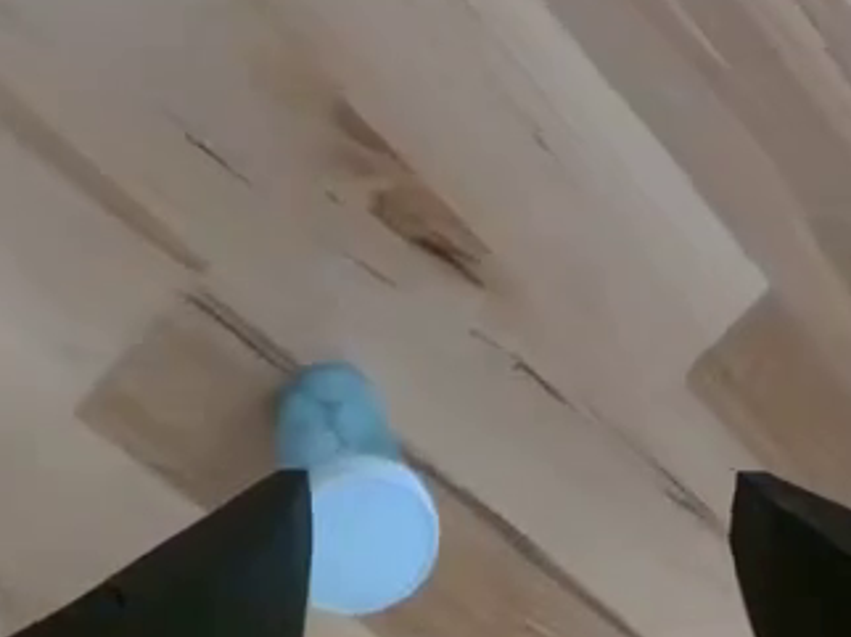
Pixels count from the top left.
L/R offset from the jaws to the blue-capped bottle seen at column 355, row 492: Left 0.026 metres.
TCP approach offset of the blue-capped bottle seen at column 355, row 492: 0.025 metres.
